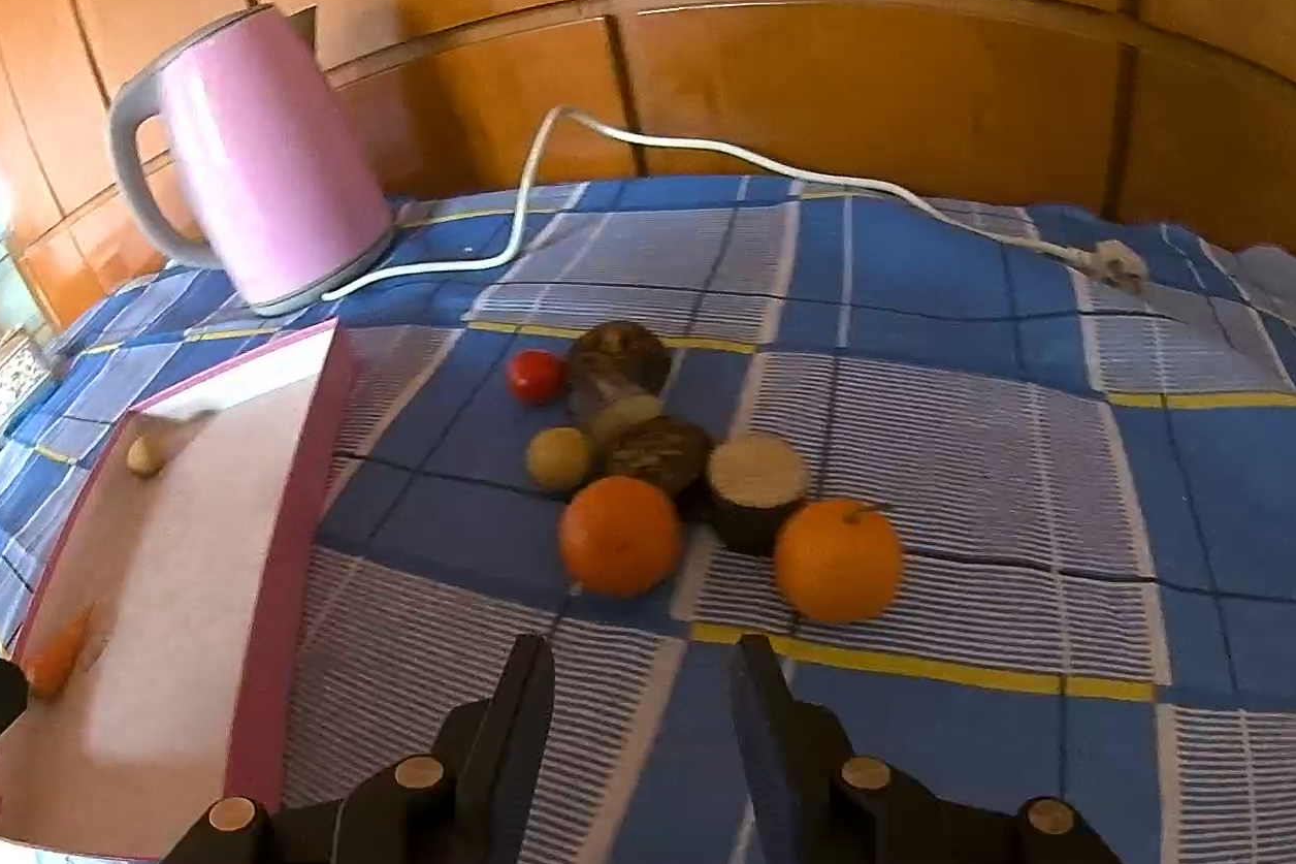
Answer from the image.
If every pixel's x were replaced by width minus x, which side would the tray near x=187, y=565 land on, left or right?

right

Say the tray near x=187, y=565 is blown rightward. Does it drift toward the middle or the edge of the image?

the middle

